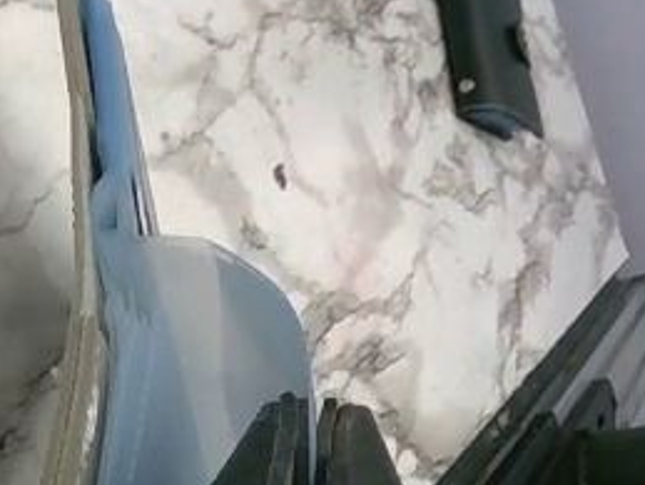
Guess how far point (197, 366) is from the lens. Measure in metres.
0.130 m
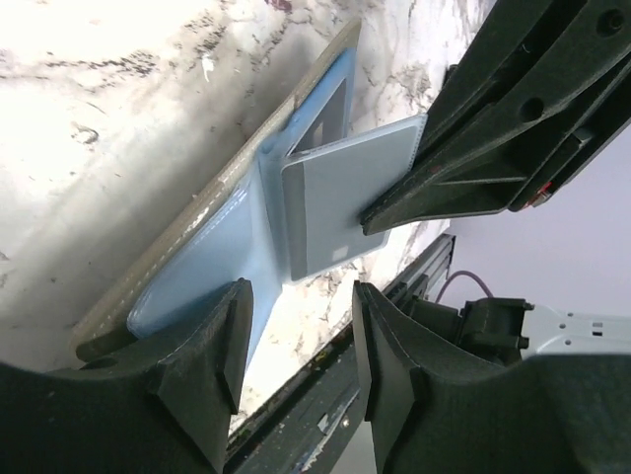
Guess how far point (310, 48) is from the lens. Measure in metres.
0.191 m
